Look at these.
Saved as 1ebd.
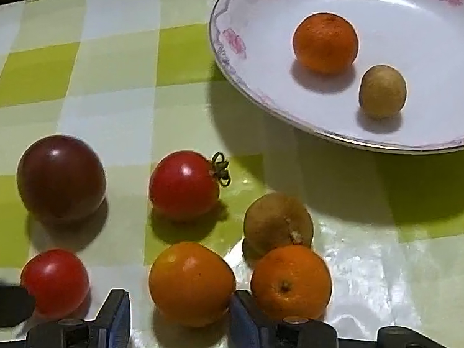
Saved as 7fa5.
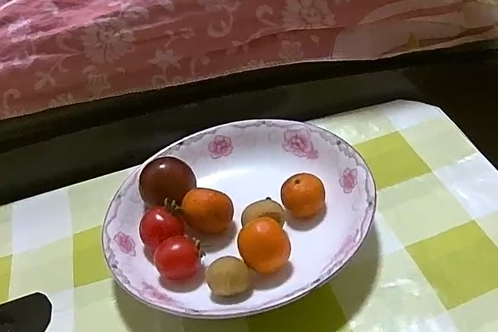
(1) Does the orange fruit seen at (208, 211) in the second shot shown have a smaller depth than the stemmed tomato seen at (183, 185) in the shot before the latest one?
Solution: No.
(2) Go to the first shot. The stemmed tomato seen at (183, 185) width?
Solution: 3.3 cm.
